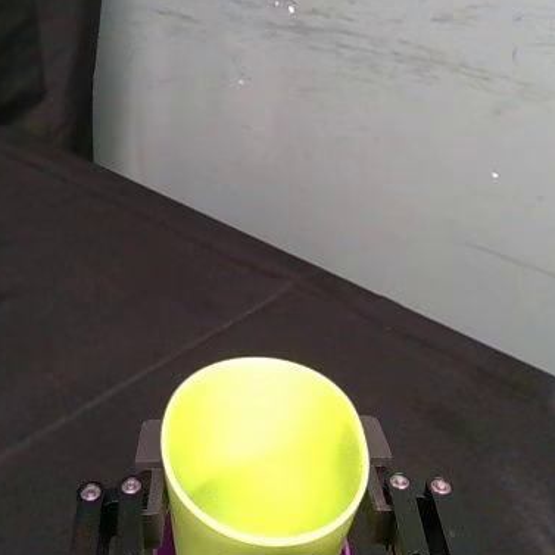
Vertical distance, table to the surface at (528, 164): 6.3 centimeters.
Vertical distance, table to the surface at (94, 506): 13.5 centimeters.
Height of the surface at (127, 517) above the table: 13.5 centimeters.
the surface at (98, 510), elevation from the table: 13.5 centimeters.
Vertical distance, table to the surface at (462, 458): 0.0 centimeters.
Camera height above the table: 25.2 centimeters.
